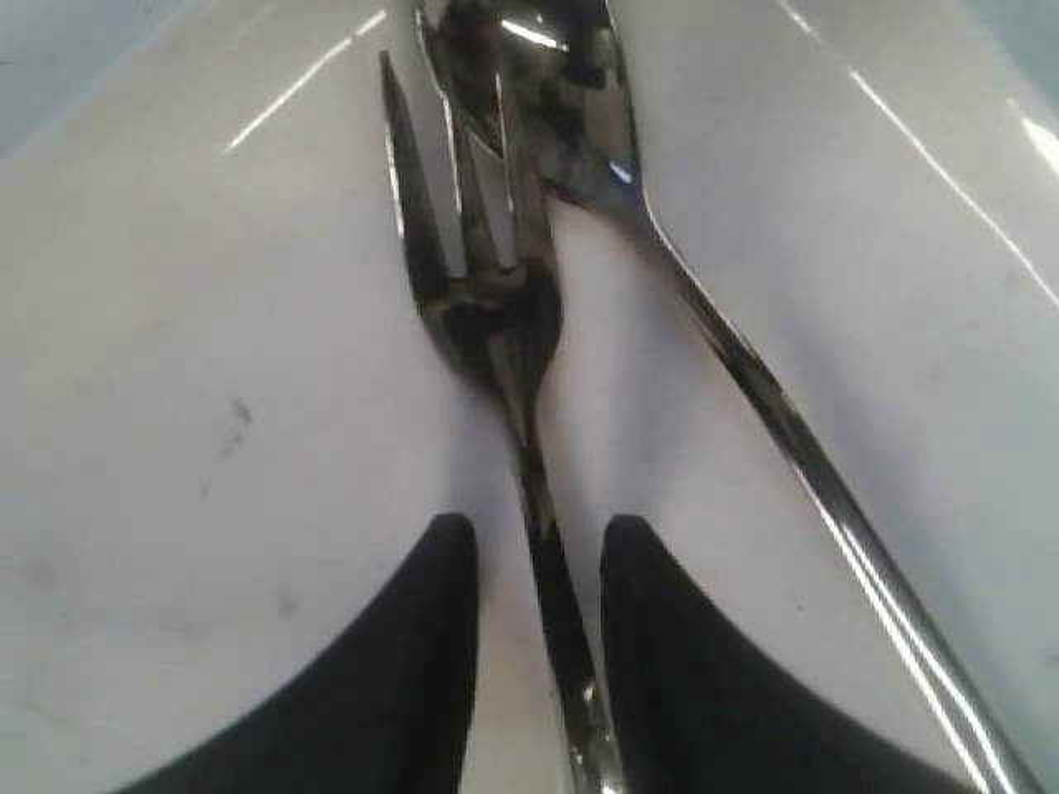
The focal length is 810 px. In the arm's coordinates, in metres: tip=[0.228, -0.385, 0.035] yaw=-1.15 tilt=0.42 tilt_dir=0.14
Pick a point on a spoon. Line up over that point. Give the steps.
Spoon: pixel (604, 174)
Spot straight below the gripper: (537, 576)
Offset right in the image ~ 0.010 m
Offset up in the image ~ 0.059 m
Image right, in the arm's axes = (cos(yaw), sin(yaw)) = (cos(-1.15), sin(-1.15)) = (0.408, -0.913)
Image up, in the arm's axes = (-sin(yaw), cos(yaw)) = (0.913, 0.408)
Move = offset right * image right + offset up * image up = 0.010 * (0.408, -0.913) + 0.059 * (0.913, 0.408) = (0.058, 0.015) m
Goal = tip + move = (0.228, -0.385) + (0.058, 0.015) = (0.286, -0.370) m
Distance to move = sqrt(0.058**2 + 0.015**2) = 0.060 m
Lined up before moving (within 0.02 m)? 0.060 >= 0.02, so no
